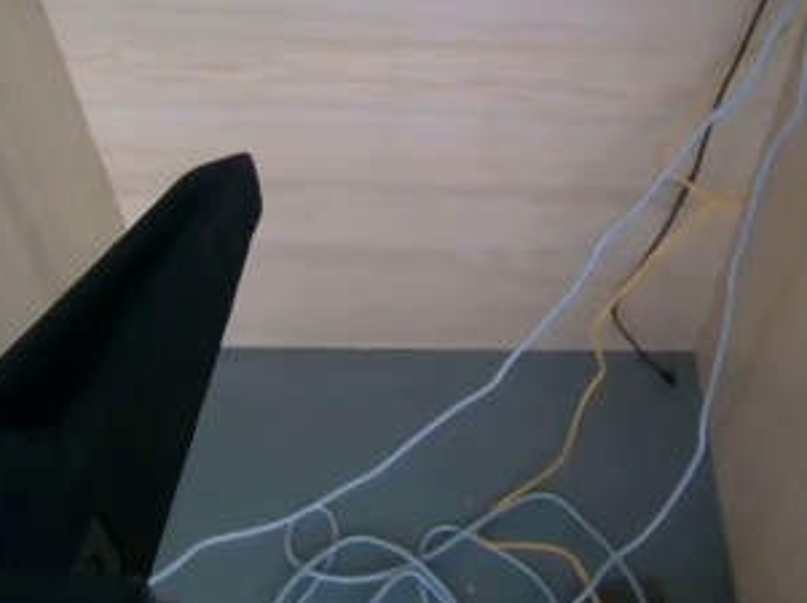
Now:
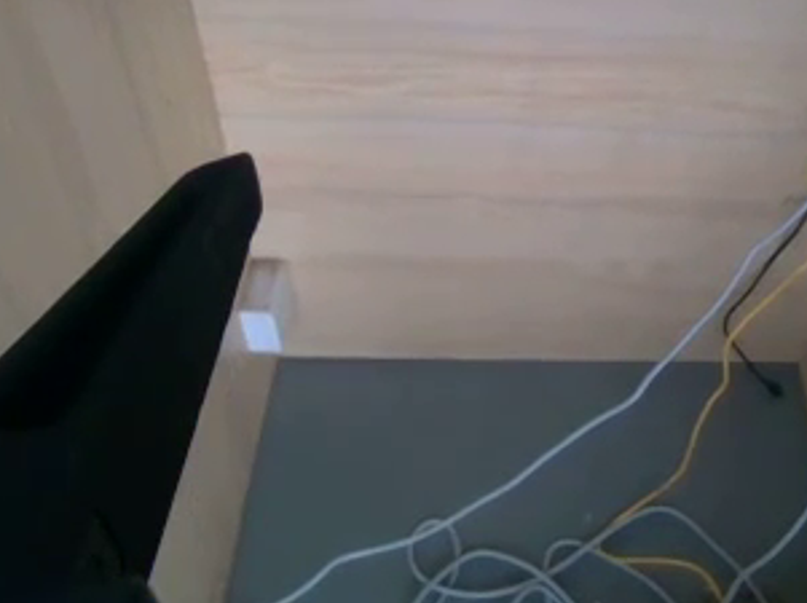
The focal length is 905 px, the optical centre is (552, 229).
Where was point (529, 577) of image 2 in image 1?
[403, 562]
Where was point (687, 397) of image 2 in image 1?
[571, 386]
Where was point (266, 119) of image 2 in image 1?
[123, 107]
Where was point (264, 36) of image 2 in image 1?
[112, 22]
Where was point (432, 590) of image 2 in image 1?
[305, 575]
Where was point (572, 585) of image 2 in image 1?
[445, 570]
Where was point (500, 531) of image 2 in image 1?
[376, 517]
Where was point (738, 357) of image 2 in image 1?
[628, 346]
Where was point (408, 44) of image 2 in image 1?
[256, 30]
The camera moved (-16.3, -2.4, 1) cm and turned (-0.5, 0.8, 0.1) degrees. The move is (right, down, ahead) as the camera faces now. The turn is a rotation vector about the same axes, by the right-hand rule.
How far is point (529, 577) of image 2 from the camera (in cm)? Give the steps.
In image 1: (403, 562)
Lens distortion: small
With the camera's turn undone = (403, 562) rotated by (0.5, -0.8, -0.1) degrees = (391, 554)
Parallax in x = 391 − 529 = -138 px
Pixels from centre = 391 − 552 = -161 px
Depth = (focal length × move right − pixels from centre × move ahead) / parallax = (905 × (-16.3) − (-161) × 1) / (-138) = (-14751.5 − (-161)) / (-138) = -14590.5 / (-138) = 105.7 cm
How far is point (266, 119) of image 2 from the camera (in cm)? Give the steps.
In image 1: (123, 107)
Lens distortion: small
With the camera's turn undone = (123, 107) rotated by (0.5, -0.8, -0.1) degrees = (107, 99)
Parallax in x = 107 − 266 = -159 px
Pixels from centre = 107 − 552 = -445 px
Depth = (focal length × move right − pixels from centre × move ahead) / parallax = (905 × (-16.3) − (-445) × 1) / (-159) = (-14751.5 − (-445)) / (-159) = -14306.5 / (-159) = 90.0 cm
